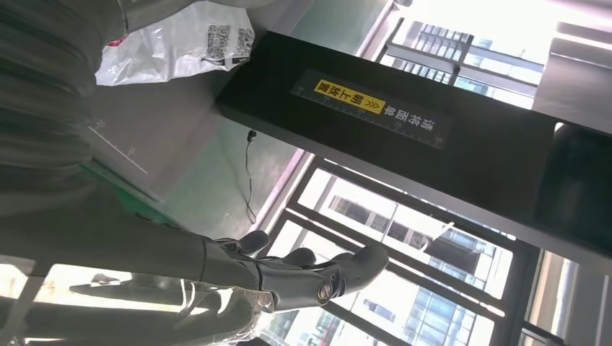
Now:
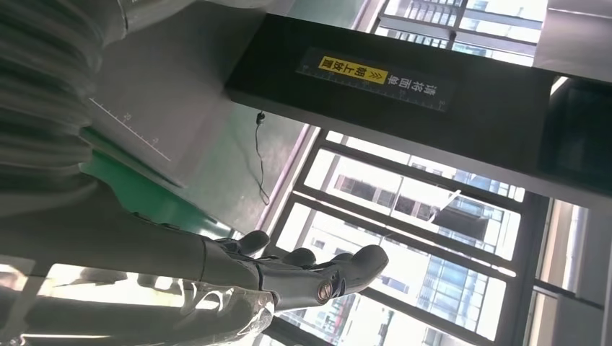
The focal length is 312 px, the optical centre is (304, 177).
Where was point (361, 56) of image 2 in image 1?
[360, 83]
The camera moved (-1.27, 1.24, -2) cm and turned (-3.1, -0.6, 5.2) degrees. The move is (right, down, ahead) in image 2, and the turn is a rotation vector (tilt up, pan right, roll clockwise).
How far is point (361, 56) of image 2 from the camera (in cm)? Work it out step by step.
Same point in image 1: (360, 83)
Lens distortion: small
Corrected for the turn = (360, 83) rotated by (3.1, 0.6, -5.2) degrees = (355, 59)
Parallax in x = 355 - 361 = -6 px, too small to triangulate
Depth ≈ 38.6 cm
